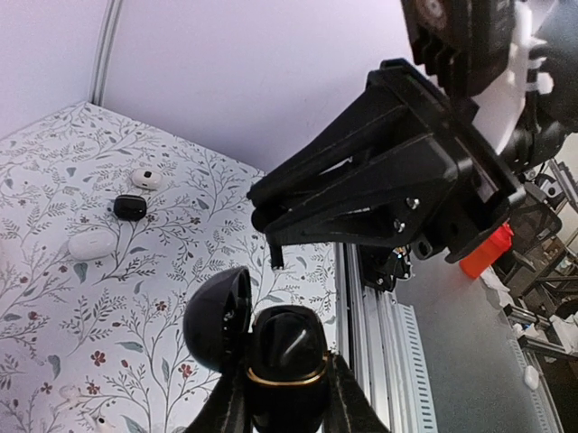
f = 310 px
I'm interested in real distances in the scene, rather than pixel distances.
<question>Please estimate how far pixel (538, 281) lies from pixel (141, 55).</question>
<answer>386.7 centimeters.</answer>
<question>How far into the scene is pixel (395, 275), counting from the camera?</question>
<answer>58.4 centimeters.</answer>
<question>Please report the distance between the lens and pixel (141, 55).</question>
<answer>64.0 centimeters.</answer>
